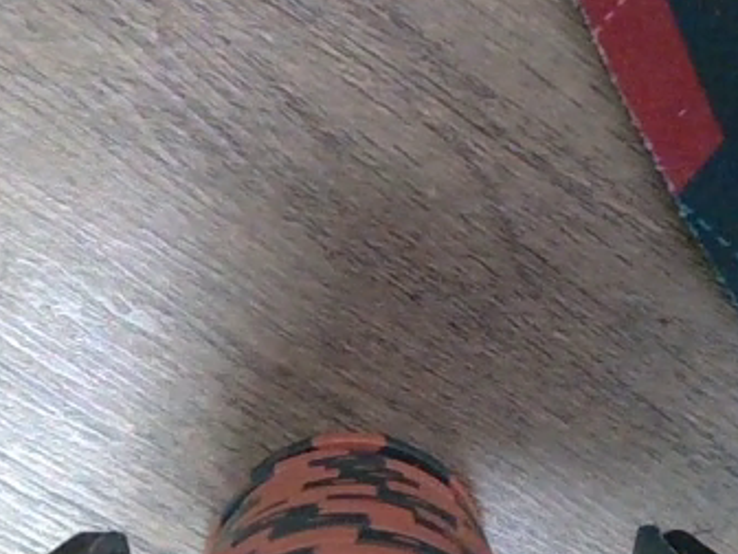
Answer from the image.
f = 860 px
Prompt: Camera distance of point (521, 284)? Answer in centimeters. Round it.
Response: 12 centimeters.

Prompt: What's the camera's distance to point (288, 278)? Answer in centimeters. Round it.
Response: 12 centimeters.

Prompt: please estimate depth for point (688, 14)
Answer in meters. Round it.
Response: 0.11 meters.

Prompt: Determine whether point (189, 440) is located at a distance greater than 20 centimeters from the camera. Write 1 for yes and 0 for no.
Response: 0

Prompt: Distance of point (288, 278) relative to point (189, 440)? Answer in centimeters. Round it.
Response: 3 centimeters.

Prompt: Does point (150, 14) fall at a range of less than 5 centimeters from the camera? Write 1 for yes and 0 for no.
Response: 0

